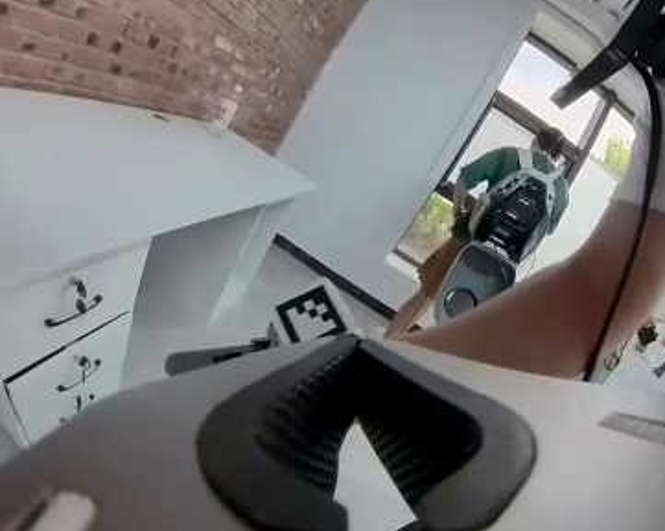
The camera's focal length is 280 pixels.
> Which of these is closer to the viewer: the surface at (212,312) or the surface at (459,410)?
The surface at (459,410) sits closer.
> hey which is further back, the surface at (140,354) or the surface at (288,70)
the surface at (288,70)
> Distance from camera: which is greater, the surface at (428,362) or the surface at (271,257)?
The surface at (271,257) is further away.
